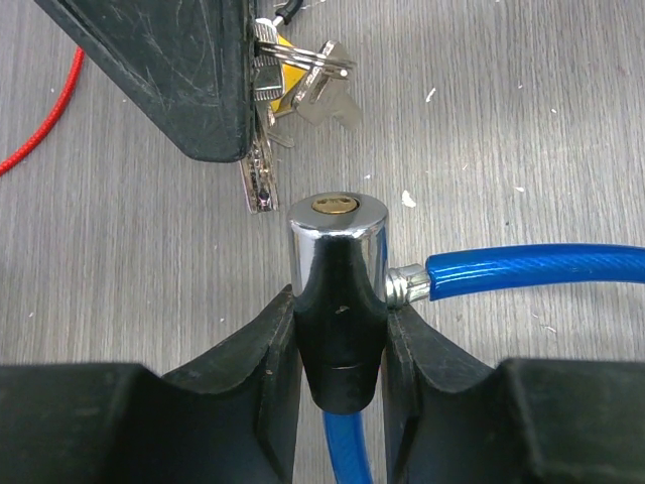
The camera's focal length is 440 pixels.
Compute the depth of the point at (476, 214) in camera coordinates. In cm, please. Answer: 24.2
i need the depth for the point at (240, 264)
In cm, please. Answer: 26.8
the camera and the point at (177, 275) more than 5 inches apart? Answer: Yes.
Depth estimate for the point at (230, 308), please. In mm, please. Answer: 265
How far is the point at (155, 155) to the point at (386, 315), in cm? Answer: 23.0
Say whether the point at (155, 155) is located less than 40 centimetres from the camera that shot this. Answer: Yes.
